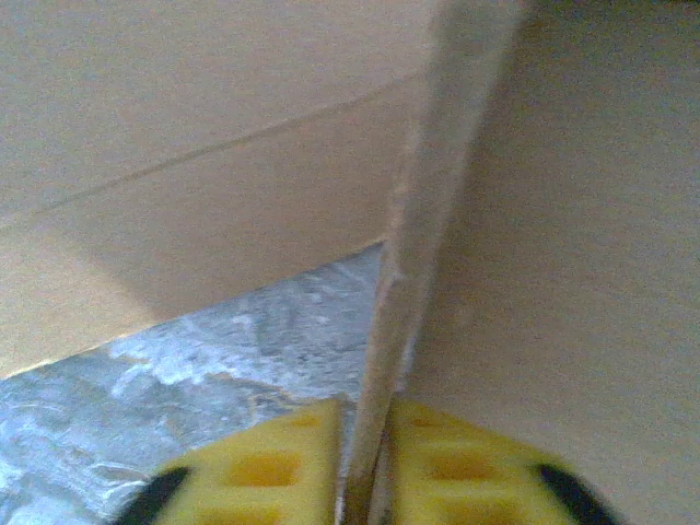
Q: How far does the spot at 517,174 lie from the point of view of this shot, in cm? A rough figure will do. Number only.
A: 11
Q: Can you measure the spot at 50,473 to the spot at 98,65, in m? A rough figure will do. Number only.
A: 0.12
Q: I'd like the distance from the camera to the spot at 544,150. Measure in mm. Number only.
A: 108
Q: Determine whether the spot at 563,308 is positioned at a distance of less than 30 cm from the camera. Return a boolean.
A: True
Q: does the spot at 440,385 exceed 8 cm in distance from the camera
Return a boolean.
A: True
